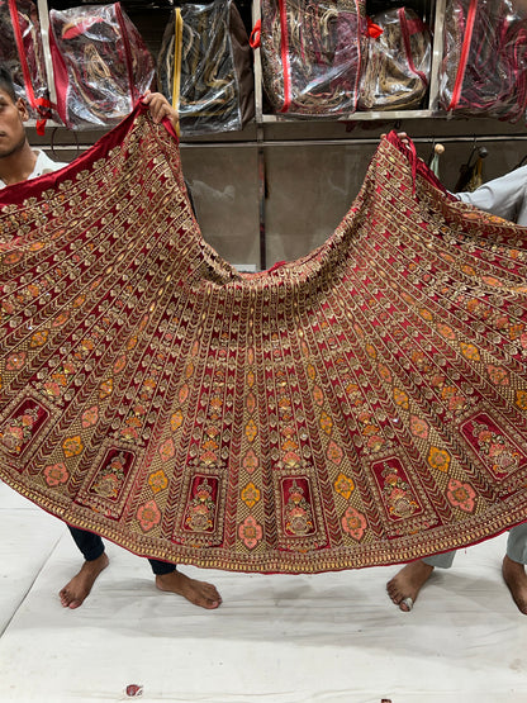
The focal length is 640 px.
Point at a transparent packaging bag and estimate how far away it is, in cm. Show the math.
Position in the image: (397, 62)
Endpoints: (387, 109), (408, 8)
Size in the image = √((408 - 387)² + (109 - 8)²) = 103 px
True size ≈ 40.0 cm
Distance = focal length · true size / size in the image = 640 · 40.0 / 103 = 248.5 cm
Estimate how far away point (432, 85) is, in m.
2.465
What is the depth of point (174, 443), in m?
1.880
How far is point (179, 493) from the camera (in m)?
1.866
